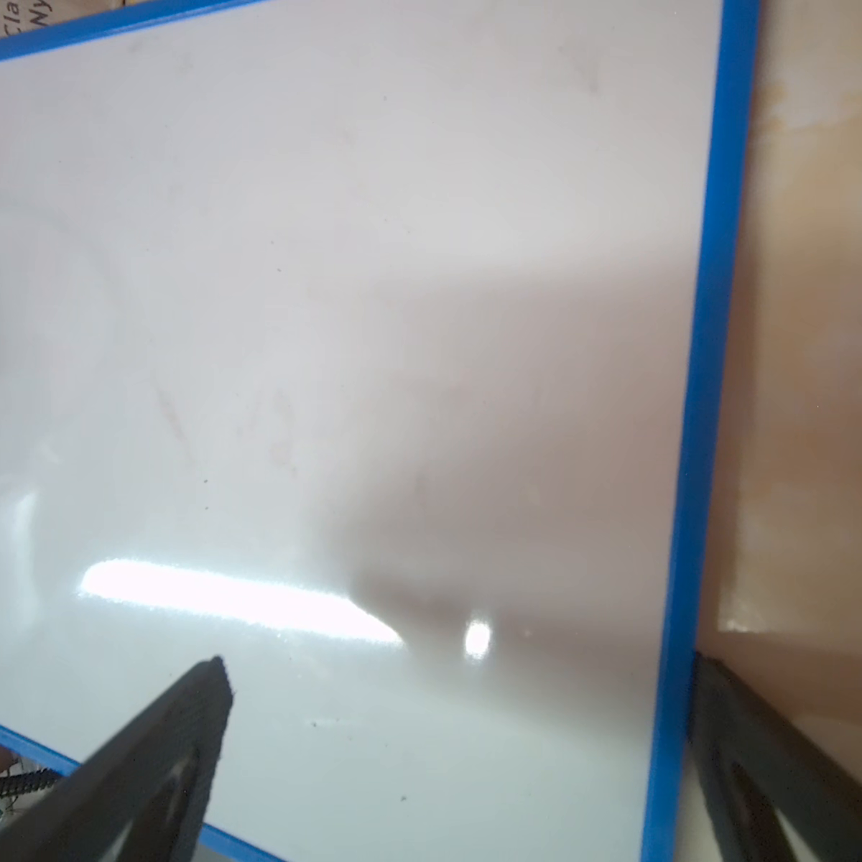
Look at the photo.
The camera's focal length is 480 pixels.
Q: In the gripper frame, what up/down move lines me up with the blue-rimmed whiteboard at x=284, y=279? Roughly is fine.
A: In the end effector's frame, the vertical correction needed to align with the blue-rimmed whiteboard at x=284, y=279 is 6 centimeters up.
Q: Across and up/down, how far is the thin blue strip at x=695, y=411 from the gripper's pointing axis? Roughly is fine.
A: The alignment correction needed for the thin blue strip at x=695, y=411 in the tool frame is 5 centimeters to the right and 5 centimeters up.
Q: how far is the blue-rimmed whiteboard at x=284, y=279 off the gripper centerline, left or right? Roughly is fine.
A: Measured left/right from the fingertips, the blue-rimmed whiteboard at x=284, y=279 sits 4 centimeters to the left.
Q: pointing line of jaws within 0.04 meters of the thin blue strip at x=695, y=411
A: No.
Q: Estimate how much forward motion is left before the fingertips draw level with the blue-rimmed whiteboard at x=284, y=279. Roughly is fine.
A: Counting only the direction the gripper points, the blue-rimmed whiteboard at x=284, y=279 is ahead of the jaw tips by 6 centimeters.
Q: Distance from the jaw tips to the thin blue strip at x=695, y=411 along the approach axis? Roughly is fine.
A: The forward distance from the fingertips along the approach axis to the thin blue strip at x=695, y=411 is 2 centimeters.
